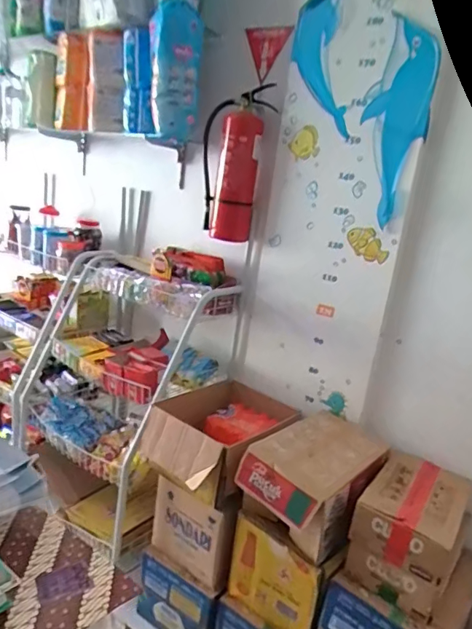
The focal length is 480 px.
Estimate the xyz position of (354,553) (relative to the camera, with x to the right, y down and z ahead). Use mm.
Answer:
(280, 566, 1147)

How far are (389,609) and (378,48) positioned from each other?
1519 mm

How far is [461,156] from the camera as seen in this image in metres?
1.39

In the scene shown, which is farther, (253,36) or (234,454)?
(253,36)

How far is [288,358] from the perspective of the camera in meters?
1.62

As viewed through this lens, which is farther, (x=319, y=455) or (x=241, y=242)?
(x=241, y=242)

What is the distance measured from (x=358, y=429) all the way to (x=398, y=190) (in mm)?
710

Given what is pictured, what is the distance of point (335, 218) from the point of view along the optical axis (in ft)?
4.93

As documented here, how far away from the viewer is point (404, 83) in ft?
4.65

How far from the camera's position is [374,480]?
4.145 ft

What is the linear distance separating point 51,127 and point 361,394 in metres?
1.87

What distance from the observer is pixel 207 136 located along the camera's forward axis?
173.3 cm

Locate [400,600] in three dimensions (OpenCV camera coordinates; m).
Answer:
(0.368, 0.642, 1.086)

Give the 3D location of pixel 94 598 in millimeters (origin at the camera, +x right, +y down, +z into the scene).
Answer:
(-90, 180, 307)

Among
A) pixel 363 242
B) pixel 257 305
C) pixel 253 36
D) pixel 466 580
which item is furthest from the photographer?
pixel 253 36

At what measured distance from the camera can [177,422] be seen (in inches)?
52.69

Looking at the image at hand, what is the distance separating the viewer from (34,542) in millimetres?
356

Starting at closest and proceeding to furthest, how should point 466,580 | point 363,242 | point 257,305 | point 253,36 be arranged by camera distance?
point 466,580 < point 363,242 < point 257,305 < point 253,36

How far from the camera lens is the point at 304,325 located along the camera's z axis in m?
1.58

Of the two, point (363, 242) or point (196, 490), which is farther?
point (363, 242)

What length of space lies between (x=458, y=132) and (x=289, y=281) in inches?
25.69

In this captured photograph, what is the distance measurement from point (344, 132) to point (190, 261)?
2.163 ft

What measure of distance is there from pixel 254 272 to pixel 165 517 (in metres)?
0.84
